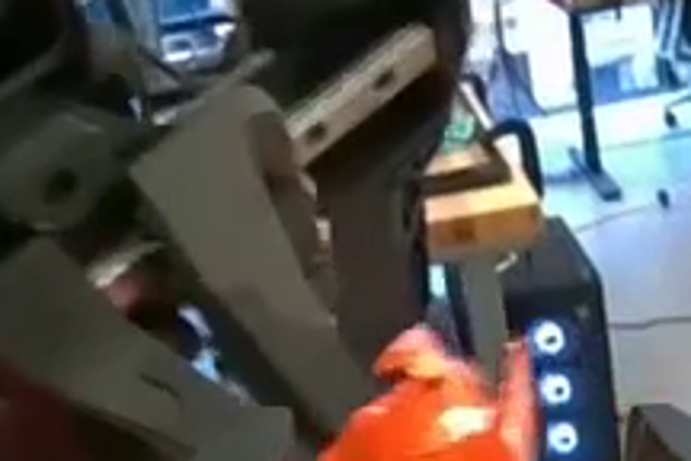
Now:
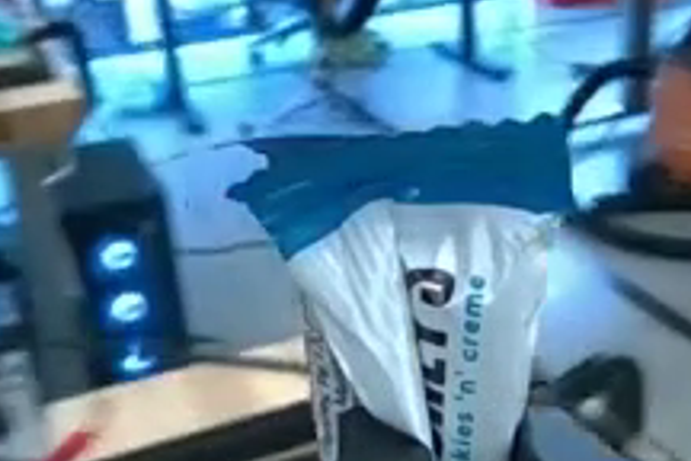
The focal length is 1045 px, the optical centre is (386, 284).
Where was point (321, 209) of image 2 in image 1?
moved
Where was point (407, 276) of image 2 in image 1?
moved
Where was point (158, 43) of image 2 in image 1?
[572, 108]
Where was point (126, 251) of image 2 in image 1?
[555, 333]
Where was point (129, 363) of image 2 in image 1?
[559, 443]
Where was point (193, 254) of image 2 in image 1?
[615, 331]
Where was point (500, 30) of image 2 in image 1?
out of view
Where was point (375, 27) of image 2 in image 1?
out of view
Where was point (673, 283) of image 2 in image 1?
out of view
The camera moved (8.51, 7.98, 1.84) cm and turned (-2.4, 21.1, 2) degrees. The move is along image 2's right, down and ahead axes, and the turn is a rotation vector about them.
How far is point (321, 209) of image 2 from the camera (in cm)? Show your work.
In image 1: it moved, so can't triangulate
Depth ≈ 9.6 cm
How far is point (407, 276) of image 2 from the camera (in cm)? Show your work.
In image 1: it moved, so can't triangulate
Depth ≈ 9.6 cm
